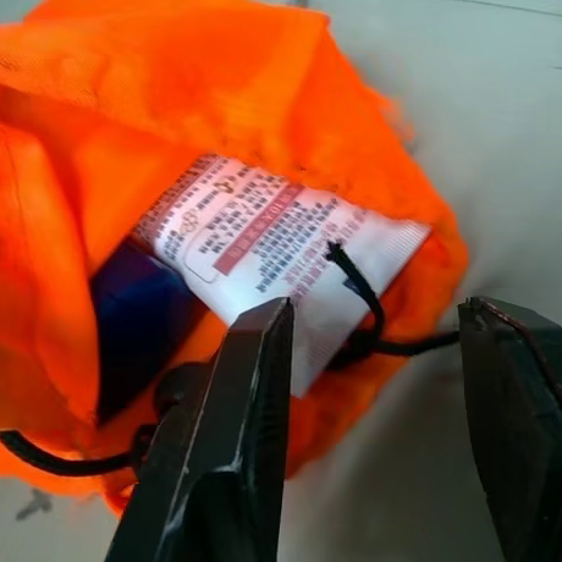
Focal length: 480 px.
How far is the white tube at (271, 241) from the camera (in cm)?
11.6
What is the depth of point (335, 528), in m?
0.090
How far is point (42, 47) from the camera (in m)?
0.097
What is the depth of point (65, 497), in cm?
10.7
